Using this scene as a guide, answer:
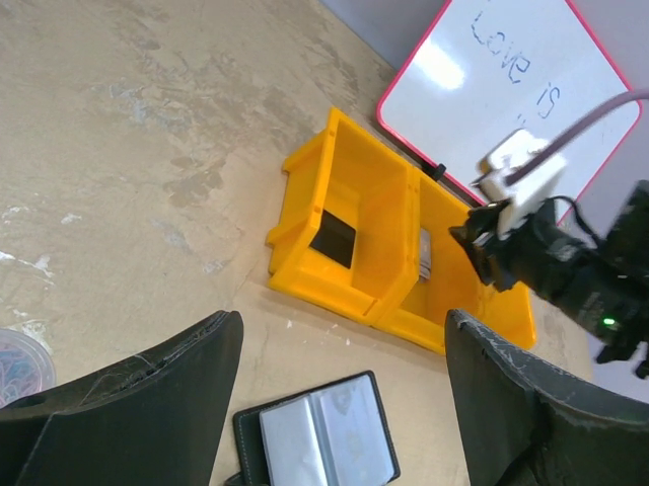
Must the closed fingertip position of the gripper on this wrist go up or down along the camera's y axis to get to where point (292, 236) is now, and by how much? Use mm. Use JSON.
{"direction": "up", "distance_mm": 32}

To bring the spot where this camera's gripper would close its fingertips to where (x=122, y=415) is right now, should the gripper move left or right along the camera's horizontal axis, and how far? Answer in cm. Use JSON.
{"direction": "left", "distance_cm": 4.0}

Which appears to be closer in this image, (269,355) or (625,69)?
(269,355)

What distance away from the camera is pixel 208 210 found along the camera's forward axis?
39.4cm

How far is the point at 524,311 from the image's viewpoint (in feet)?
1.793

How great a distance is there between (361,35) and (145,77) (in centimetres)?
39.6

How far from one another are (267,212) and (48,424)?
0.379 meters

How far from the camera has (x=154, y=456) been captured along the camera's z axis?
0.089 metres

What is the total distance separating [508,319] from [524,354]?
19.97 inches

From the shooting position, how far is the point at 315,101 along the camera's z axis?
1.783ft

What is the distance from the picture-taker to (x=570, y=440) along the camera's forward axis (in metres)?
0.058

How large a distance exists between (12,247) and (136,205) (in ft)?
0.283

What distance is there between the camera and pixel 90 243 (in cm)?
32.5

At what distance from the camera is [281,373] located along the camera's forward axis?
1.254 ft

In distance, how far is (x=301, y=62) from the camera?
552 mm

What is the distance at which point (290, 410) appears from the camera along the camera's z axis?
36.4 cm

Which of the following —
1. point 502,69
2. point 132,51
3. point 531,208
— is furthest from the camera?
point 502,69

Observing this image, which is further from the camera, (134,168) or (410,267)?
(410,267)

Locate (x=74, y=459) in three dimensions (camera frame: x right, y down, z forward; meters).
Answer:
(-0.036, 0.031, 0.065)

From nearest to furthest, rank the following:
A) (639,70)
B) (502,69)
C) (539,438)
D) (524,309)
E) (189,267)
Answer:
(539,438) → (189,267) → (524,309) → (502,69) → (639,70)

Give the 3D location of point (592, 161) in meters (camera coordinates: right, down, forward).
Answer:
(0.460, -0.140, 0.704)

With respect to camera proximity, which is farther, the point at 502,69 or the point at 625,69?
the point at 625,69

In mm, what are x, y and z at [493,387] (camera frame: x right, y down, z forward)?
(37, 32, 92)

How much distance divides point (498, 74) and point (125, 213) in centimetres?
51.9

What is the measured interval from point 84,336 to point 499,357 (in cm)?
28.9

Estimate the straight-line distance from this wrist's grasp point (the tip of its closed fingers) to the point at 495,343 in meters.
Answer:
0.057

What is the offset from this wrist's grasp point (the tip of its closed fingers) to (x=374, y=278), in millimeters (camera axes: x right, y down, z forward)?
(46, 10, 290)
